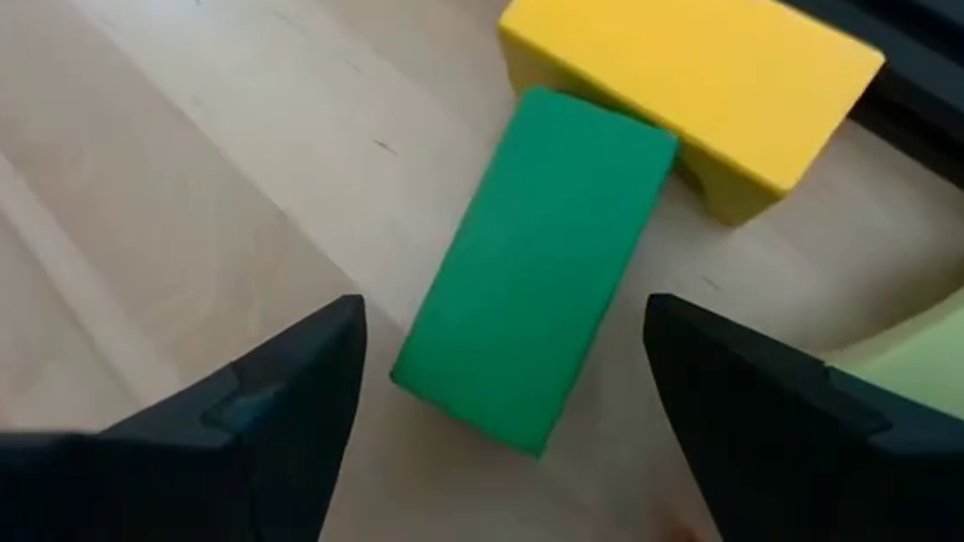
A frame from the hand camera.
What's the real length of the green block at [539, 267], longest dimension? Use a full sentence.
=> The longest measurement of the green block at [539, 267] is around 0.060 metres.
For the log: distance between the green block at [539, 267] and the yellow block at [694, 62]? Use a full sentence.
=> The real-world distance between the green block at [539, 267] and the yellow block at [694, 62] is approximately 0.045 metres.
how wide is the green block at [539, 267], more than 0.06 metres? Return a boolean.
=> false
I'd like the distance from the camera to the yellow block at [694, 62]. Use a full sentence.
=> Along the camera's viewing axis, the yellow block at [694, 62] is 0.098 metres out.
